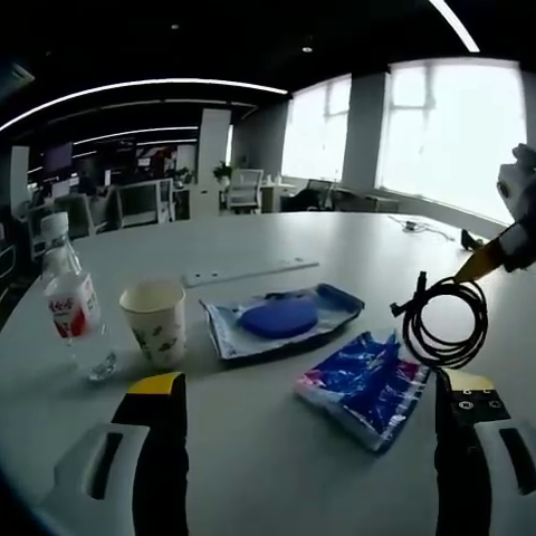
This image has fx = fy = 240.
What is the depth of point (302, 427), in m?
0.177
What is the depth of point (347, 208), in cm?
262.3
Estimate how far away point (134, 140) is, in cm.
206.8
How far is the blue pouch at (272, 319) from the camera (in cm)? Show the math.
Actual size ≈ 10.6 cm
Endpoints: (242, 326), (317, 311)
Size in the image = √((317 − 242)² + (326 − 311)²) = 76 px
Depth = focal length × actual size / size in the image = 240 × 10.6 / 76 = 33.5 cm
